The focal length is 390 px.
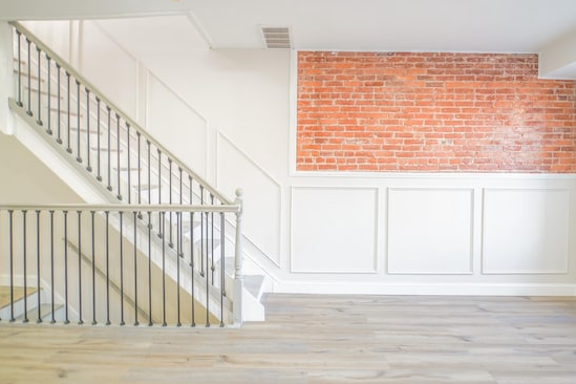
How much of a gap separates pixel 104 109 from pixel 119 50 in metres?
0.68

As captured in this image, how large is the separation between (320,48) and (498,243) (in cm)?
287

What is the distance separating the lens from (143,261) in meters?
3.84

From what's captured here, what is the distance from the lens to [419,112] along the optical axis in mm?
4190

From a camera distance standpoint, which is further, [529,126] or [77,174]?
[529,126]

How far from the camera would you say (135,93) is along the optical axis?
4301mm

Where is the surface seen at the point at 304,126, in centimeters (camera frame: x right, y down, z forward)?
(18, -72, 424)

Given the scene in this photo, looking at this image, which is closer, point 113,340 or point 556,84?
point 113,340

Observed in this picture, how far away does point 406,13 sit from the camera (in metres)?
3.17

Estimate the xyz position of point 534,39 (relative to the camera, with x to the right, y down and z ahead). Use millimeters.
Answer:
(2388, -1479, 3754)

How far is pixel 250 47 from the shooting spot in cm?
416

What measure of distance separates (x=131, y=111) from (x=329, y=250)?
2.69 meters

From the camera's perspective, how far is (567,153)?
13.8ft

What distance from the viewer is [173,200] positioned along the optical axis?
4.25 m

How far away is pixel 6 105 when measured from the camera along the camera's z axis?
11.0 ft

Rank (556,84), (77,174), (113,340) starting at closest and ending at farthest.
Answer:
(113,340) < (77,174) < (556,84)

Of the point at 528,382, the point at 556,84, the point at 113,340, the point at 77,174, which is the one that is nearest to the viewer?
the point at 528,382

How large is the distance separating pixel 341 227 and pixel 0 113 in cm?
338

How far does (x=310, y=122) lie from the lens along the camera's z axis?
4232mm

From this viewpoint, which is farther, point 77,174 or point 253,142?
point 253,142

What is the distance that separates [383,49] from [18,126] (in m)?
3.60

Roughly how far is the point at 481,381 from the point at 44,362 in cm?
281

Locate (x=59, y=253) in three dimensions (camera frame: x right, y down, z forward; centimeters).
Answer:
(-247, 66, 417)
